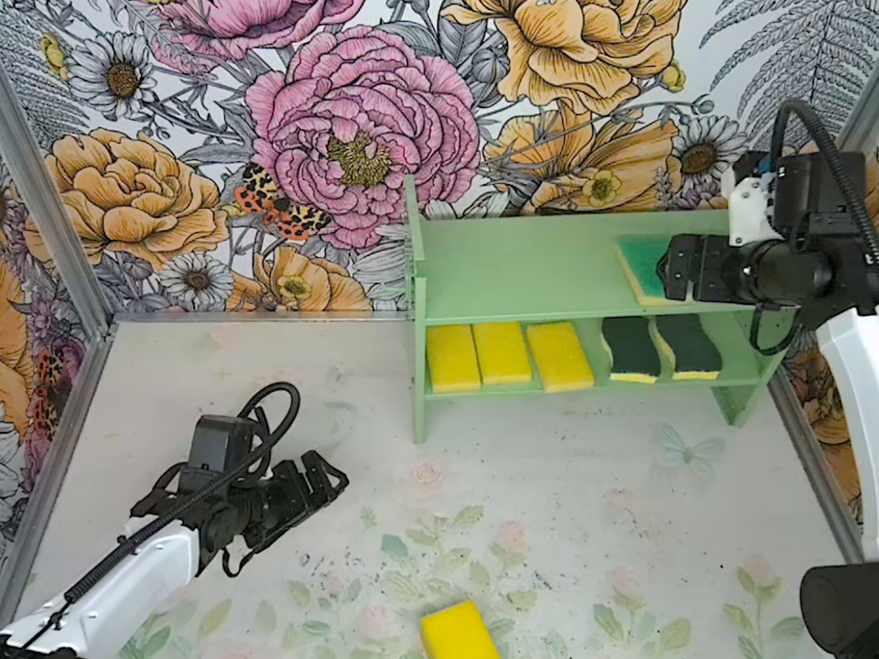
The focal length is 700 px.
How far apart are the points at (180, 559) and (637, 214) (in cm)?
88.1
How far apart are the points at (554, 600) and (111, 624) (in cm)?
58.7
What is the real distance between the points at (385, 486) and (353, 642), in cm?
23.2
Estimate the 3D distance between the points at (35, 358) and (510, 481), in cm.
75.3
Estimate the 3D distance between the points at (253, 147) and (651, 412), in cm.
74.4
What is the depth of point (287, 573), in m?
0.934
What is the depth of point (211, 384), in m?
1.161
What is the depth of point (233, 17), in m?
0.902
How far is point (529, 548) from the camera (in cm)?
96.2
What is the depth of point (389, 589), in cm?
91.6
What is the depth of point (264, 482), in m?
0.769
